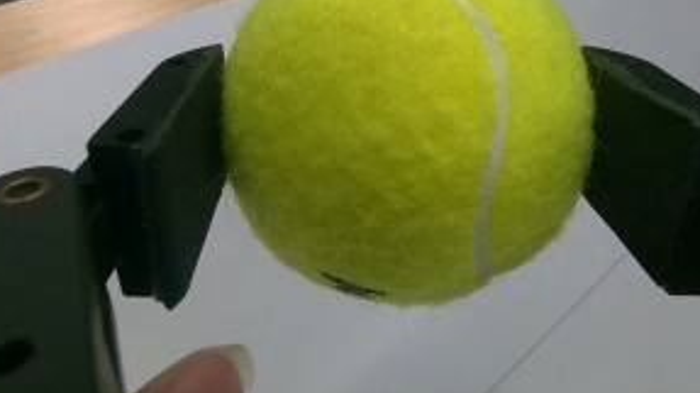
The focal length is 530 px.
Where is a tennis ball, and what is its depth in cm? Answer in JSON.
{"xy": [406, 93], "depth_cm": 8.0}
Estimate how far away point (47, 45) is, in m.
0.363
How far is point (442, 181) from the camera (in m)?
0.082
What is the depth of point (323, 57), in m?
0.084
